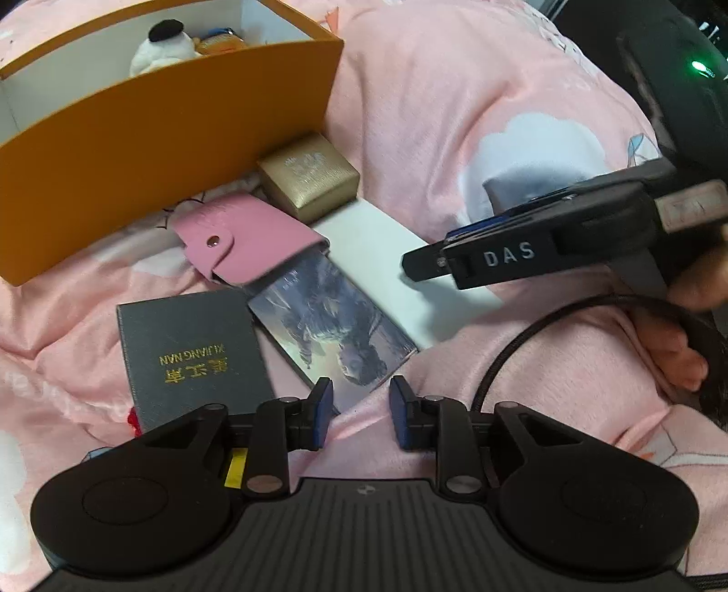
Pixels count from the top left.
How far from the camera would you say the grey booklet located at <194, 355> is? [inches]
5.4

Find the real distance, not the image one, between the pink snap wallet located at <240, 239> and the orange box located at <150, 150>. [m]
0.087

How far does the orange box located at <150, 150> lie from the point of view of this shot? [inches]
6.5

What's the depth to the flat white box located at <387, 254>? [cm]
23.6

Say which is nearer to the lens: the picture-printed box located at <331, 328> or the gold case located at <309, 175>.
picture-printed box

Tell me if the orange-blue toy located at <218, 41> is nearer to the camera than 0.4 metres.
yes

